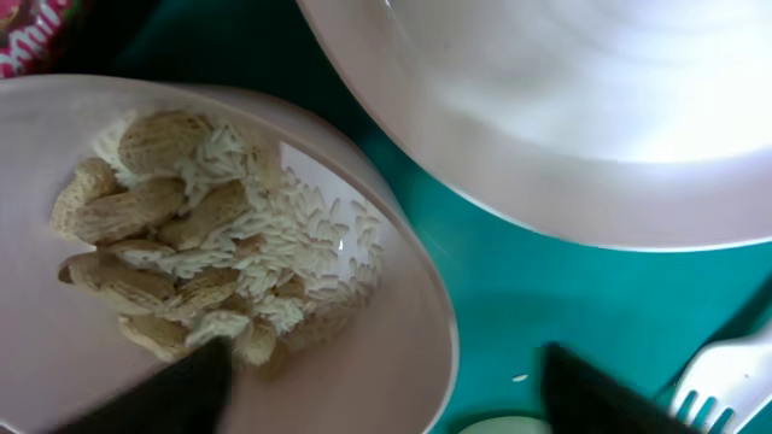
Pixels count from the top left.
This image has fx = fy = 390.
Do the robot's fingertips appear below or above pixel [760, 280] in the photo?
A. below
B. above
A
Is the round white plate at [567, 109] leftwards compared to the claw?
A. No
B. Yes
A
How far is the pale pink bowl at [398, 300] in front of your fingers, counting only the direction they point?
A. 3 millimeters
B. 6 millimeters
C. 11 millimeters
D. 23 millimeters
D
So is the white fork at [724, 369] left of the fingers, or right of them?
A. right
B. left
A
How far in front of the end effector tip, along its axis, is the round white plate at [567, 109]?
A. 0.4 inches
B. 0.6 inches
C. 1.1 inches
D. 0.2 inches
C
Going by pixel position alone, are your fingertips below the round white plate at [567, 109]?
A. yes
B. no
A
